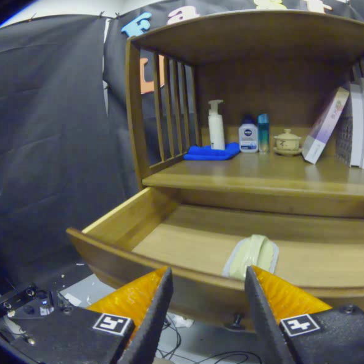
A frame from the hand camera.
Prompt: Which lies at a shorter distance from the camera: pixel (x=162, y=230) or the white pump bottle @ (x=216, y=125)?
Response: Pixel (x=162, y=230)

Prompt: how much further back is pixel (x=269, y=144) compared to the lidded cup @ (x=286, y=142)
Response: 3.1 inches

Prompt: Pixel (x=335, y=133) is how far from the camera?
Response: 18.5 inches

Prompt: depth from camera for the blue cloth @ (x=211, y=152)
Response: 21.9 inches

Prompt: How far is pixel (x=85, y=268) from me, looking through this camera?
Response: 38.2 inches

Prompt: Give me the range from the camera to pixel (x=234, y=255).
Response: 12.0 inches

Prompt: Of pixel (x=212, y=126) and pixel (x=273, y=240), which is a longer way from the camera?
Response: Pixel (x=212, y=126)

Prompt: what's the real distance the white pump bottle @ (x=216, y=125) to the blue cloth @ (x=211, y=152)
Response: 4.4 inches

